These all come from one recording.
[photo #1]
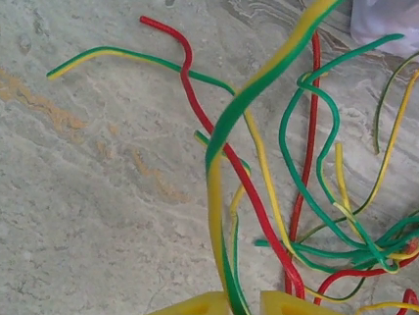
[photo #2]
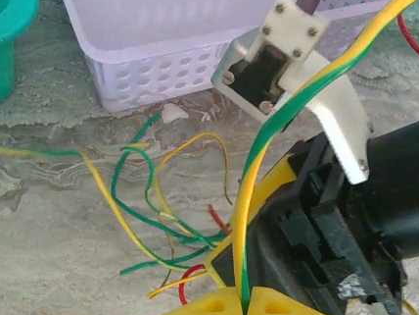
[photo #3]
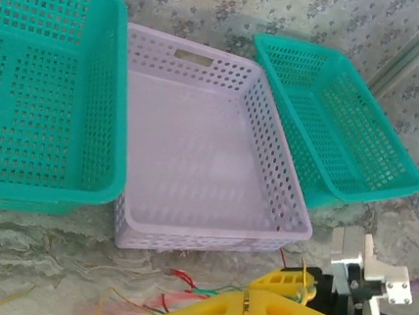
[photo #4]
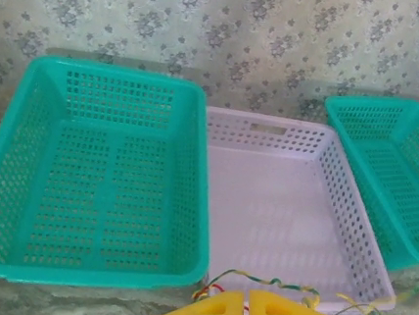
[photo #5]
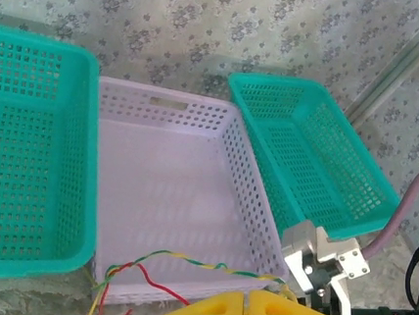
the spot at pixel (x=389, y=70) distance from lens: 0.899 m
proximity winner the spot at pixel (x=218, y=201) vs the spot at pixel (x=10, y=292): The spot at pixel (x=10, y=292)
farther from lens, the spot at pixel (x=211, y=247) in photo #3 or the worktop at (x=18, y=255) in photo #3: The spot at pixel (x=211, y=247) in photo #3
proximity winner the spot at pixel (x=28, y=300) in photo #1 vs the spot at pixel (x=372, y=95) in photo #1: The spot at pixel (x=28, y=300) in photo #1
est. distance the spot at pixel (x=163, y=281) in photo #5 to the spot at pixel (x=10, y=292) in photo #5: 0.181 m
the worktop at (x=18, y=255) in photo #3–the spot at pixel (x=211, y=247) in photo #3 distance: 0.220 m
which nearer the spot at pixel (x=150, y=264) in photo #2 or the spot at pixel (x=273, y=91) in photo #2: The spot at pixel (x=273, y=91) in photo #2
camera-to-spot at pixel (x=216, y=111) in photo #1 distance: 0.179 m
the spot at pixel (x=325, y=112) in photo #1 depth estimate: 0.194 m
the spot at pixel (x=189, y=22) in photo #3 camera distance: 0.716 m
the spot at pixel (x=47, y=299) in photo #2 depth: 0.245 m
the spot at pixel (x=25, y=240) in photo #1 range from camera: 0.155 m
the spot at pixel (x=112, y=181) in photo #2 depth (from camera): 0.285 m
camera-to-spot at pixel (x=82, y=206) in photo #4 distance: 0.561 m
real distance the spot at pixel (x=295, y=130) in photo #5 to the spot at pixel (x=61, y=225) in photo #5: 0.554 m
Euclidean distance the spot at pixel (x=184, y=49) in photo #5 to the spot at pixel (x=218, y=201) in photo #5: 0.286 m
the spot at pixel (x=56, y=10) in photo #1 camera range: 0.164 m
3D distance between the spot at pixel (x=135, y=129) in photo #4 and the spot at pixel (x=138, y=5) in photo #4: 0.200 m
